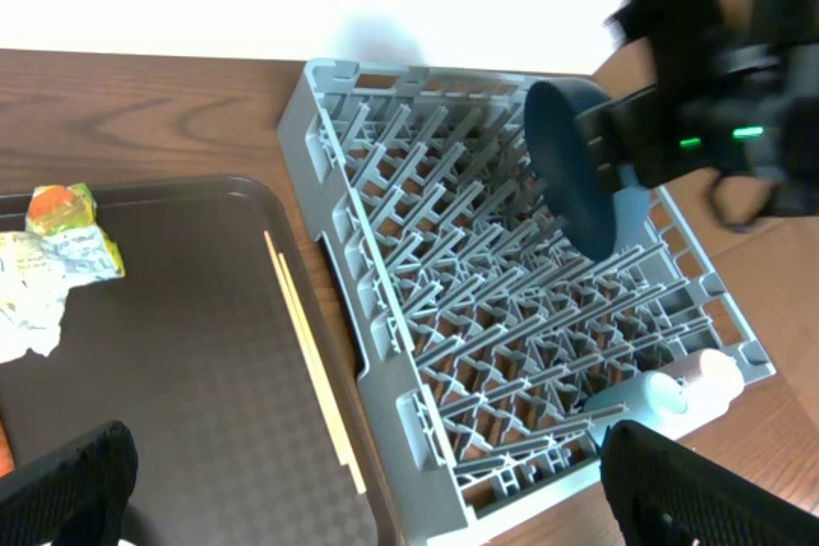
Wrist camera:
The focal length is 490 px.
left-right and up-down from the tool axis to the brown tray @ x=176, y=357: 6.6in left / 7.0in down.
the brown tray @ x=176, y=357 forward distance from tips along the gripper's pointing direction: 10.9in.
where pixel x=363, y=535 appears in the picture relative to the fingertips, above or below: Below.
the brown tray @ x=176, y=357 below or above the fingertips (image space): Above.
